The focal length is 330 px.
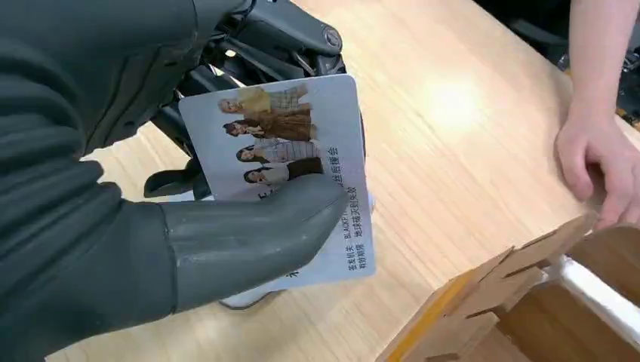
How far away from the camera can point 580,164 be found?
347 mm

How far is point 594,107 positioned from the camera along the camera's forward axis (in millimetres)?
361

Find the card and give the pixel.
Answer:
[303, 162]

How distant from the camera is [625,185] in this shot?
318mm
